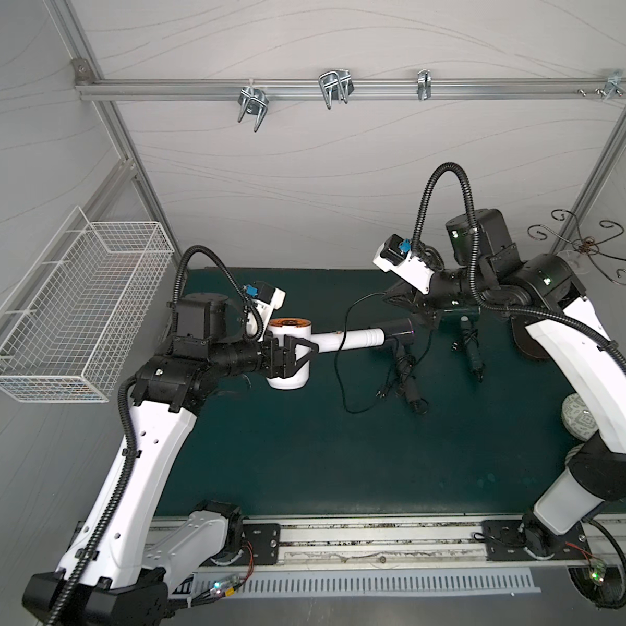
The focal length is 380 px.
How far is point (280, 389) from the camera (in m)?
0.650
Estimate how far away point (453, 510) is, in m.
0.795
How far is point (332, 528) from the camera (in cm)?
78.1
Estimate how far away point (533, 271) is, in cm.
44.4
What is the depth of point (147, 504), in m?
0.414
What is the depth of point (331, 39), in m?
0.787
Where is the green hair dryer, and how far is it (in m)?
(478, 361), 0.992 m
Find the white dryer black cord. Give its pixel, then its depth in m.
(294, 454), 0.851 m
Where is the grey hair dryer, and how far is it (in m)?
(405, 360), 0.978 m
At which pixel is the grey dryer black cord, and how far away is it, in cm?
(380, 393), 95.5 cm
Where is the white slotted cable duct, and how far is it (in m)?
(251, 584), 0.710 m
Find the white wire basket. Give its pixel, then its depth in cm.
(68, 329), 70.2 cm
